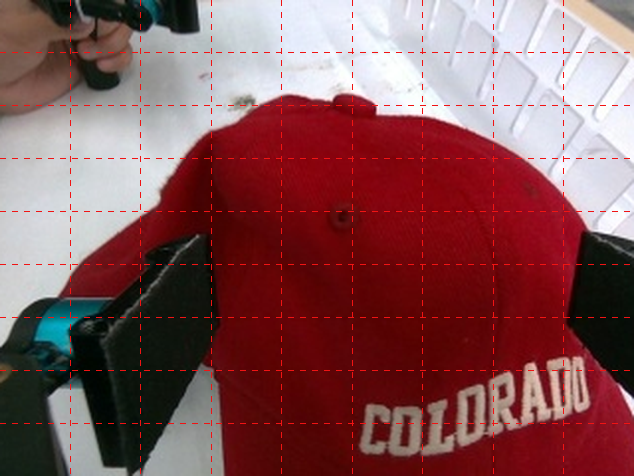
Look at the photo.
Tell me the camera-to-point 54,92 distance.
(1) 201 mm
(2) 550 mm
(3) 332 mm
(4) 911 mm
(3)

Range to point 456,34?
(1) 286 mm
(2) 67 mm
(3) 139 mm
(1)

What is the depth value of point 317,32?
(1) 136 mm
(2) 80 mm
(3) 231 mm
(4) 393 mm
(4)

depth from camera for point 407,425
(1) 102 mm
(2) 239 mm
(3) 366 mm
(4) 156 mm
(1)

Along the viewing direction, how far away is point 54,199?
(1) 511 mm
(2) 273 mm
(2)

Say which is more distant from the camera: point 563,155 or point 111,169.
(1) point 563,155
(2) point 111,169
(2)

